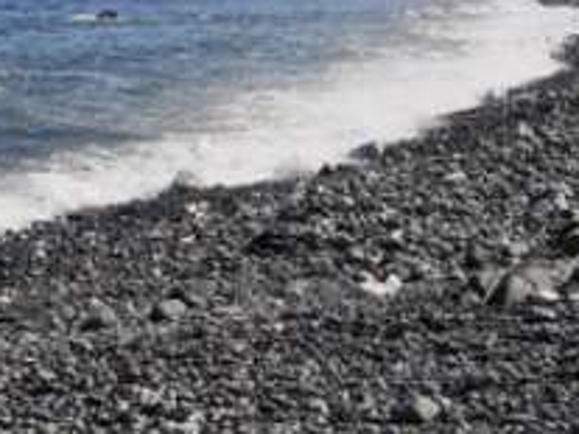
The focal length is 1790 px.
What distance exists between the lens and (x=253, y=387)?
8.46 metres

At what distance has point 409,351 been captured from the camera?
892 centimetres

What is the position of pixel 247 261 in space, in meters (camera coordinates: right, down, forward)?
(-0.28, 0.29, 11.72)

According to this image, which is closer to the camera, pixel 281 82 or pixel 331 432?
pixel 331 432

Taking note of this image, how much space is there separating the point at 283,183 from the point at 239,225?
2635 millimetres

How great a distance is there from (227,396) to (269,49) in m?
23.7

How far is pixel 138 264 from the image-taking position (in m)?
12.0

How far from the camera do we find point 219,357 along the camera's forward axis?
9.08 m

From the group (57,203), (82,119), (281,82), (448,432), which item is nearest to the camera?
(448,432)

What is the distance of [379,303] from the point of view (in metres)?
10.2

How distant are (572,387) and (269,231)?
464cm

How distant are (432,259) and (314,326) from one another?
1.97m

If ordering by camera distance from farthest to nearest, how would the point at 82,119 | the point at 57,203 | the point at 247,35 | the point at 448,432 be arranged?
1. the point at 247,35
2. the point at 82,119
3. the point at 57,203
4. the point at 448,432

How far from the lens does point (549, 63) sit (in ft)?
86.0

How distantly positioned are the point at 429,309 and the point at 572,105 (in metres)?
9.94

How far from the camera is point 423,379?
8.38 metres

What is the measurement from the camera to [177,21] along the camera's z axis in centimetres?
4081

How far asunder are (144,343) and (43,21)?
33.2m

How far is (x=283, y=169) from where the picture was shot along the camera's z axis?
1712cm

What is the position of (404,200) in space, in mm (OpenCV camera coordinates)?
(850, -127, 13430)

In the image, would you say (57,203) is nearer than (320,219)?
No

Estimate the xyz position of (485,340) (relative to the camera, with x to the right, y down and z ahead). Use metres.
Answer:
(0.97, 0.61, 8.99)

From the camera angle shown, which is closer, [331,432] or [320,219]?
[331,432]
